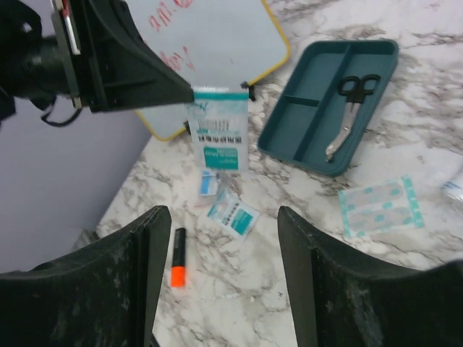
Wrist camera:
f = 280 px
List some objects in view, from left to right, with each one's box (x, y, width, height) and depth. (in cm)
- white board: [126, 0, 163, 140], 52.1 cm
- black and orange marker: [171, 228, 15, 59], 50.3 cm
- clear plastic object: [196, 170, 32, 37], 53.4 cm
- small blue white packet: [199, 170, 21, 27], 53.3 cm
- small blue white packet: [208, 189, 52, 50], 48.5 cm
- dark green tray: [258, 40, 141, 136], 46.9 cm
- black-handled scissors: [326, 74, 55, 87], 42.4 cm

